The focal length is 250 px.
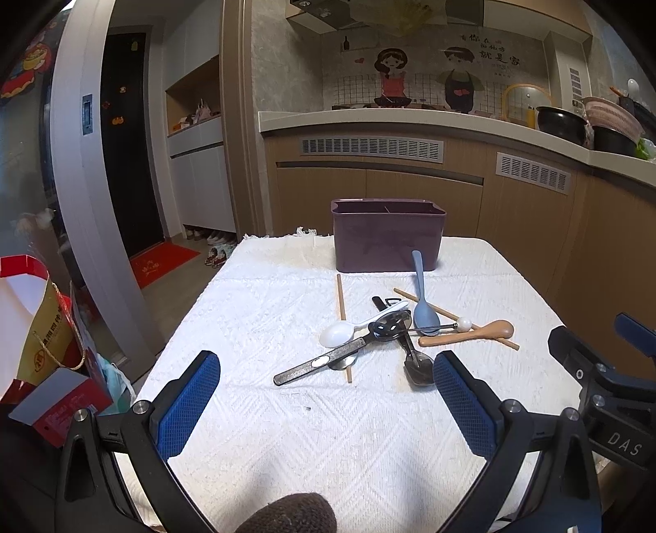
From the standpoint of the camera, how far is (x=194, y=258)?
1716 millimetres

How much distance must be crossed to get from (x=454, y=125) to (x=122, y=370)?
1476mm

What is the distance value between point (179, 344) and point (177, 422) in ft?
0.88

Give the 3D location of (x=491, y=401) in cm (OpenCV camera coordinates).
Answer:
(5.5, 4.1, 6.4)

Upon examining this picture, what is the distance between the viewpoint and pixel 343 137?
0.87 metres

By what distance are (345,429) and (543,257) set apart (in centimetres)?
94.3

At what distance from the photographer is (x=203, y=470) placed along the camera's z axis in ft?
0.50

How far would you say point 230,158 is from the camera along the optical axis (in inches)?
40.85

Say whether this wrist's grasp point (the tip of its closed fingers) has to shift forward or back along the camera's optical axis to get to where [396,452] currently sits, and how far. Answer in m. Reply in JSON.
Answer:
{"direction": "forward", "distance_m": 0.041}

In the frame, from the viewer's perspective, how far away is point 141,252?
6.182 ft

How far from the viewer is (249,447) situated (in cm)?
17.8

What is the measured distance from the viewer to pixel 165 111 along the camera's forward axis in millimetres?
1498

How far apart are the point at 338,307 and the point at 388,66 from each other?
4.860 ft

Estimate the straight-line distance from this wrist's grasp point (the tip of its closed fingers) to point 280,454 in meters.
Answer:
0.13

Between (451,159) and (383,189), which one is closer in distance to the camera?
(451,159)

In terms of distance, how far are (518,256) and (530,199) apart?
221mm

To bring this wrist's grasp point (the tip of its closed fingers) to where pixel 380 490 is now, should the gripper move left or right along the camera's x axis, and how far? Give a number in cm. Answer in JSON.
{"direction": "right", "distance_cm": 4.2}

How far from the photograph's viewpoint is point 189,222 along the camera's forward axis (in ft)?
6.53

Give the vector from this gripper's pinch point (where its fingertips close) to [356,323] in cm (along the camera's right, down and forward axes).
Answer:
(3.8, 2.2, 18.9)

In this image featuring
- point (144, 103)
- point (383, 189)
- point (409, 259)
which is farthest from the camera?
point (144, 103)

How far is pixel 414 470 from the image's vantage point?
0.503 ft

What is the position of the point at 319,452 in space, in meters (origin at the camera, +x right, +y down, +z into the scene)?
(-0.007, 0.146, 0.177)

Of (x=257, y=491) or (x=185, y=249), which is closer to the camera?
(x=257, y=491)

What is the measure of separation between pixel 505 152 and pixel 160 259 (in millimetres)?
2274

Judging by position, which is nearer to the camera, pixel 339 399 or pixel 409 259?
pixel 339 399

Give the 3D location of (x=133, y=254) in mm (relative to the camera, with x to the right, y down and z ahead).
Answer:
(-1774, -224, 1820)

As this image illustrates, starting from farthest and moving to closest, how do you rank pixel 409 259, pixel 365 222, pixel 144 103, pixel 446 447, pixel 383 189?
pixel 144 103
pixel 383 189
pixel 409 259
pixel 365 222
pixel 446 447
